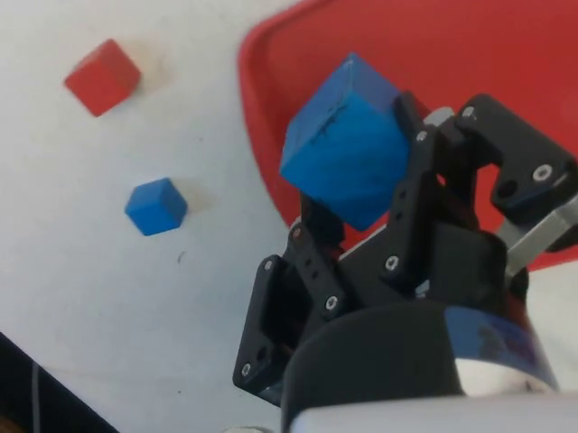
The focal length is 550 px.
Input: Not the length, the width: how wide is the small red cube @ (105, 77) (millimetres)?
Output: 38 millimetres.
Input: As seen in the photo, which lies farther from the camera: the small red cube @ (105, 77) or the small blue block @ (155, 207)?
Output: The small blue block.
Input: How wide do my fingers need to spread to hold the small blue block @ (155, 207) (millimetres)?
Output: 39 millimetres.
